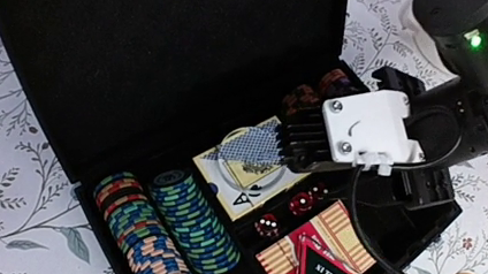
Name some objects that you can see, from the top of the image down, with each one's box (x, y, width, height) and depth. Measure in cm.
blue poker chip: [153, 170, 38, 18]; 31.7 cm
blue poker chip: [150, 177, 50, 21]; 31.1 cm
blue poker chip: [158, 199, 53, 19]; 30.0 cm
blue poker chip: [107, 201, 51, 18]; 28.4 cm
blue poker chip: [161, 203, 54, 18]; 29.6 cm
blue poker chip: [107, 207, 52, 16]; 27.9 cm
blue poker chip: [107, 211, 55, 15]; 27.7 cm
blue poker chip: [168, 219, 58, 19]; 29.4 cm
blue poker chip: [173, 228, 55, 21]; 29.3 cm
blue poker chip: [186, 244, 52, 17]; 28.5 cm
blue poker chip: [190, 252, 51, 17]; 28.5 cm

